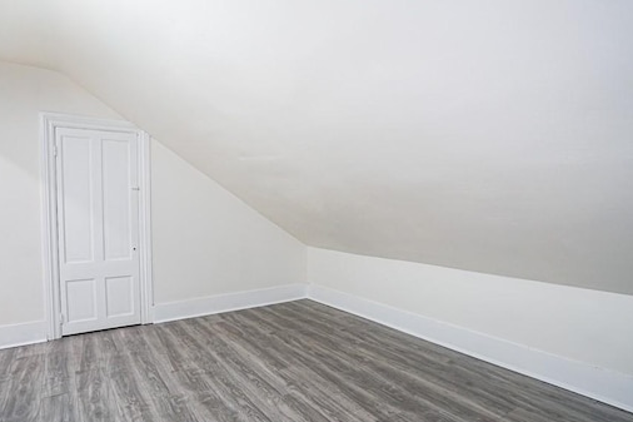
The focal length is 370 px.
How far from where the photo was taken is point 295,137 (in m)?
2.55

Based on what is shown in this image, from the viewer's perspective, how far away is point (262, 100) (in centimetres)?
233

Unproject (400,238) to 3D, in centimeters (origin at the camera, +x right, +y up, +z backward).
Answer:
(76, -25, -333)

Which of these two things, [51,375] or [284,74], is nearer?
[284,74]

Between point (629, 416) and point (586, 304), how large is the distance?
2.26 feet

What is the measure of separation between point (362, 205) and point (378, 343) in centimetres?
134

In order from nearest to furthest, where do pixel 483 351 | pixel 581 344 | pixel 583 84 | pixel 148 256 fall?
pixel 583 84
pixel 581 344
pixel 483 351
pixel 148 256

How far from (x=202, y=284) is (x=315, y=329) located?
144 centimetres

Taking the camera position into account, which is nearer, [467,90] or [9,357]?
[467,90]

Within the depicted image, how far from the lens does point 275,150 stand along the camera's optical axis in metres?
2.87

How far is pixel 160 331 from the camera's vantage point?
3.65 metres

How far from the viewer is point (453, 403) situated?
93.1 inches

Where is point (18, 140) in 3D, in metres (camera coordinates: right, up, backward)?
(-2.65, 0.62, -3.22)

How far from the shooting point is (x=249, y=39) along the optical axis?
1879 millimetres

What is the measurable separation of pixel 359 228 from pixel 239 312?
1854 millimetres

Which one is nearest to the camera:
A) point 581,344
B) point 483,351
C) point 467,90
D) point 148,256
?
point 467,90

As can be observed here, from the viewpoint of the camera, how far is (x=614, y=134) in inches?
57.2

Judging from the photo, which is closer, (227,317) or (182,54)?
(182,54)

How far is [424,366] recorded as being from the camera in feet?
9.61

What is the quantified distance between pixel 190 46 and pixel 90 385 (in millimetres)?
2385

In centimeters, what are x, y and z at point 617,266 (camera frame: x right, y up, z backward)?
(177, -33, -220)

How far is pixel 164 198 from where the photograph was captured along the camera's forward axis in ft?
12.9

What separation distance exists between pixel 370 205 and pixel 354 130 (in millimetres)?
965
